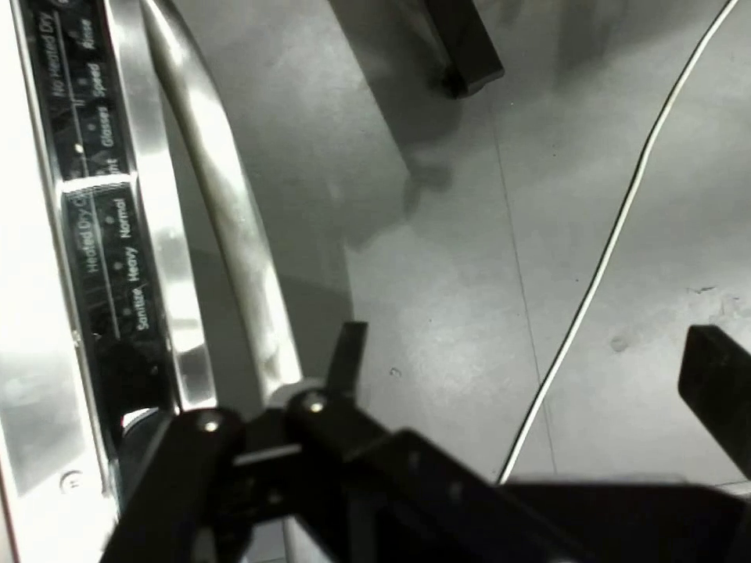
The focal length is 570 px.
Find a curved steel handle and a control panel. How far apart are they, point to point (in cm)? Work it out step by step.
Curved steel handle: pixel (229, 202), depth ≈ 30.2 cm
Control panel: pixel (104, 259), depth ≈ 23.3 cm
Gap across the image ≈ 4.3 cm
Depth gap = 30.2 - 23.3 = 6.9 cm
Total distance = √(gap across the image² + depth gap²) = √(4.3² + 6.9²) = 8.1 cm
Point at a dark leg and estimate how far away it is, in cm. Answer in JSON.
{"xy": [467, 47], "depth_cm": 84.1}
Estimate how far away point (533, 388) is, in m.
0.930
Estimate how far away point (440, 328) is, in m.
0.928
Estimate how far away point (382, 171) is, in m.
0.921
